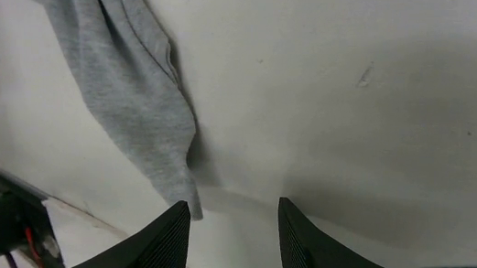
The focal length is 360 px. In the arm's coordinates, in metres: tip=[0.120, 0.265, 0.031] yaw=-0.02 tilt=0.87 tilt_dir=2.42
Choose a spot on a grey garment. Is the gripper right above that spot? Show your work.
Grey garment: at (116, 48)
Going straight down, the gripper lands at: (259, 192)
Offset right in the image ≈ -0.078 m
Offset up in the image ≈ 0.061 m
Image right, in the arm's axes = (cos(yaw), sin(yaw)) = (cos(-0.02), sin(-0.02)) = (1.000, -0.020)
Image up, in the arm's axes = (-sin(yaw), cos(yaw)) = (0.020, 1.000)
Move = offset right × image right + offset up × image up = -0.078 × (1.000, -0.020) + 0.061 × (0.020, 1.000) = (-0.077, 0.063) m
Goal = tip + move = (0.120, 0.265) + (-0.077, 0.063) = (0.043, 0.328) m
Distance to move = √((-0.077)² + 0.063²) = 0.099 m
Lined up (within 0.02 m)? 0.099 ≥ 0.02, so no
